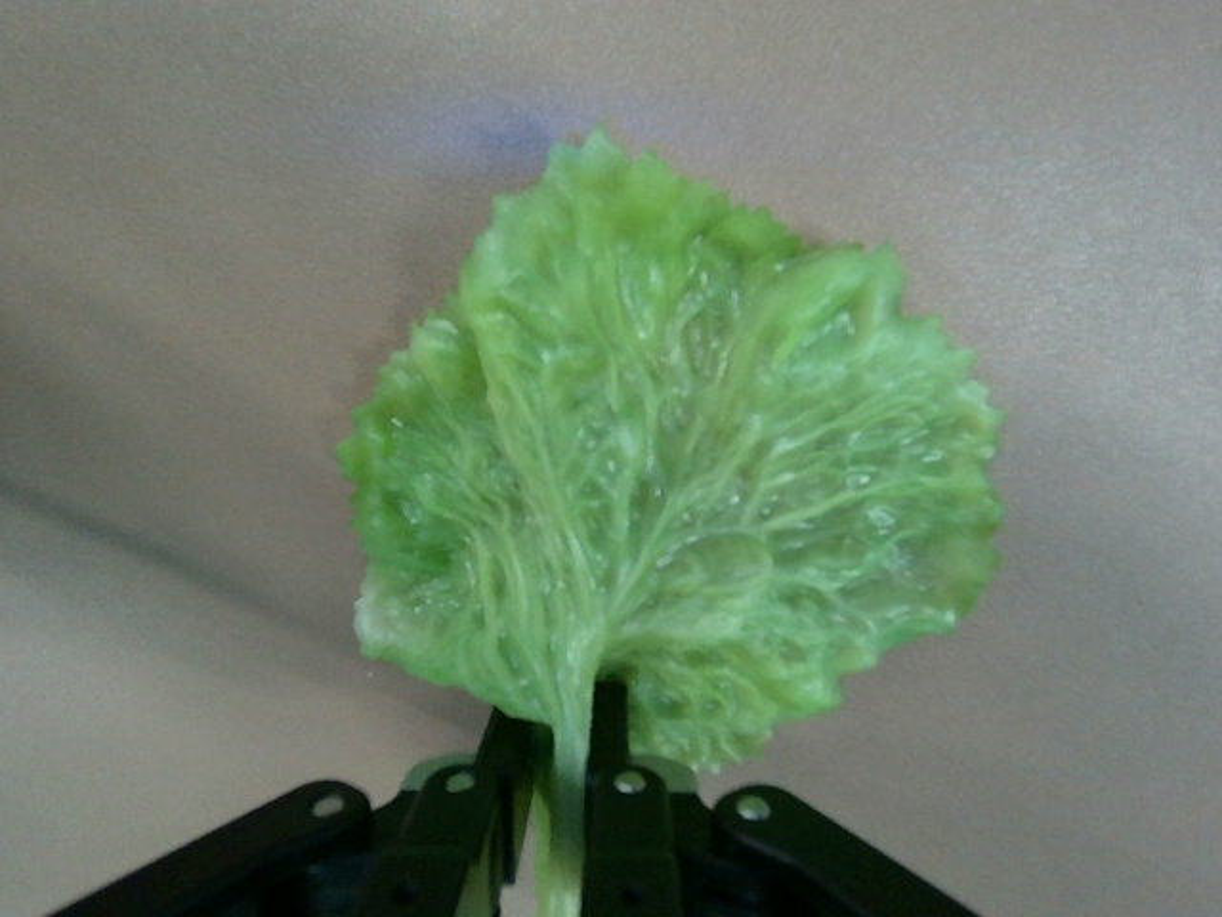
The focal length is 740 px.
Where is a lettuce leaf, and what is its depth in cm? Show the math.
Pixel: (673, 459)
Edges: (393, 660), (902, 275)
Span in the image = sqrt((902 - 393)**2 + (660 - 275)**2) = 638 px
True span ~ 11.3 cm
Distance from the camera = focal length * true span / span in the image = 740 * 11.3 / 638 = 13.1 cm
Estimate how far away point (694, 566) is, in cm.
12.8
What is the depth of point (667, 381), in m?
0.121
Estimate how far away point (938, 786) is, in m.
0.163
